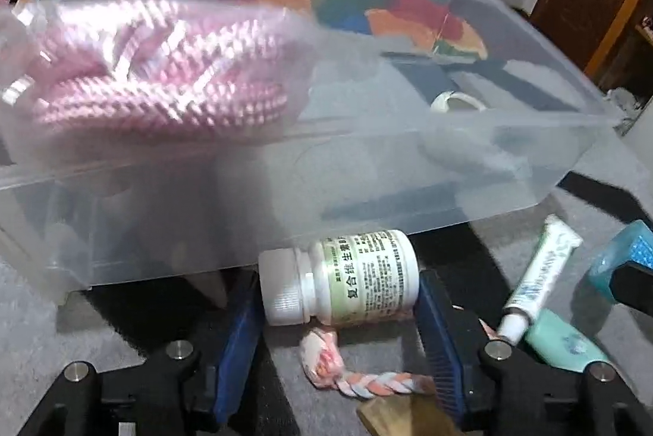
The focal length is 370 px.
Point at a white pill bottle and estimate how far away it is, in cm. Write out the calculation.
Position in the image: (364, 277)
Opposite edges: (262, 293), (418, 268)
Span in the image = sqrt((418 - 262)^2 + (293 - 268)^2) = 158 px
Real span: about 5.0 cm
Depth = focal length * real span / span in the image = 370 * 5.0 / 158 = 11.7 cm
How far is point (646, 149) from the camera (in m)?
0.993
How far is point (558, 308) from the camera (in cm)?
15.0
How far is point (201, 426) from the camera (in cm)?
6.2
